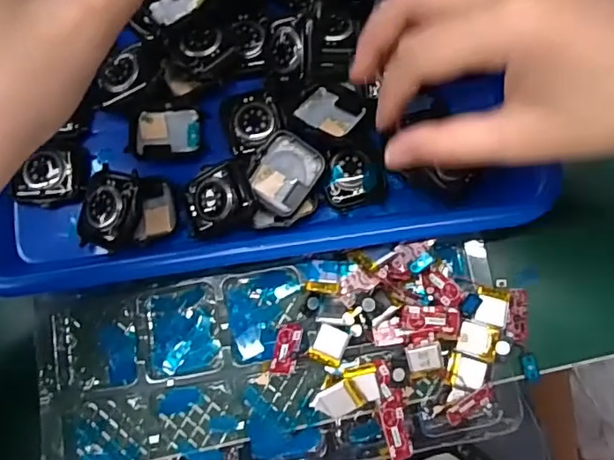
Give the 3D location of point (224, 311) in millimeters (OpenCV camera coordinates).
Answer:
(-48, 48, 312)

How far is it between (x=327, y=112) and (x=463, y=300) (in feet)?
0.430

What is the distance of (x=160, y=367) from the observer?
30.8 centimetres

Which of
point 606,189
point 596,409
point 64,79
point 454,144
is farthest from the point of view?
point 596,409

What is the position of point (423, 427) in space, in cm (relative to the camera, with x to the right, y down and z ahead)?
(6.4, 11.0, 29.6)

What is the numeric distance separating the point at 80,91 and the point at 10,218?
0.170 meters

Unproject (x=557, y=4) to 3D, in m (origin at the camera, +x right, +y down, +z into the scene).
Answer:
(0.085, -0.077, 0.181)

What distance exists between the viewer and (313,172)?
298mm

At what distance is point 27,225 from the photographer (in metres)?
0.312

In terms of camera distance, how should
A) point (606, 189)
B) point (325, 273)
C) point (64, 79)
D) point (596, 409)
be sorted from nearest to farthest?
point (64, 79) < point (325, 273) < point (606, 189) < point (596, 409)

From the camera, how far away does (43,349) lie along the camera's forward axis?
306 millimetres

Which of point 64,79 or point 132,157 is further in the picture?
point 132,157

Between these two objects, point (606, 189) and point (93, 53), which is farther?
point (606, 189)

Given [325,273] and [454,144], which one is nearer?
[454,144]

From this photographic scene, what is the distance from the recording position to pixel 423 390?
0.302m

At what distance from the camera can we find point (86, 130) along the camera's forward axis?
317 mm

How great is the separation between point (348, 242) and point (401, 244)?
0.099 feet

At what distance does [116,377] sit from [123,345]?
1.9 cm

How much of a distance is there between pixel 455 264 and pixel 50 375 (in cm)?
24.2

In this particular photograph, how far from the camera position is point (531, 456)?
0.481 metres

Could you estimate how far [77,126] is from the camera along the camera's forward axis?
316mm

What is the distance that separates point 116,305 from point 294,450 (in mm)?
134

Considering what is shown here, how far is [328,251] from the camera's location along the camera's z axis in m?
0.308
